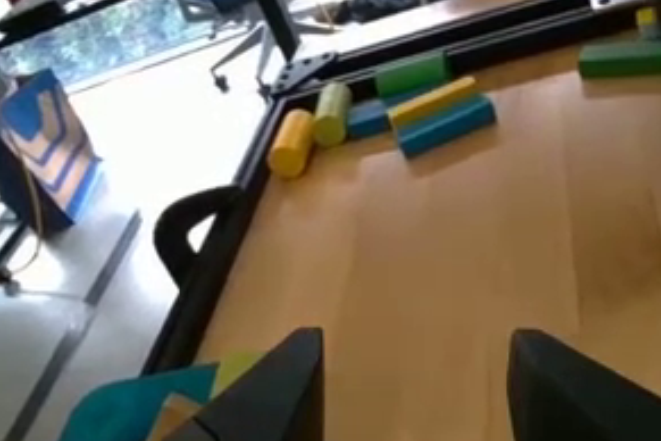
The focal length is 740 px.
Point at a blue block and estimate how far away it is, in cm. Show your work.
Position in the image: (469, 117)
Edge pixels: (401, 145), (491, 106)
Apparent size = √((491 − 401)² + (145 − 106)²) = 98 px
Actual size ≈ 7.2 cm
Depth = focal length × actual size / apparent size = 740 × 7.2 / 98 = 54.4 cm
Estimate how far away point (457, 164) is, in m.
0.533
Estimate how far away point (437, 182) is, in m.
0.526
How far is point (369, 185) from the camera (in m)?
0.557
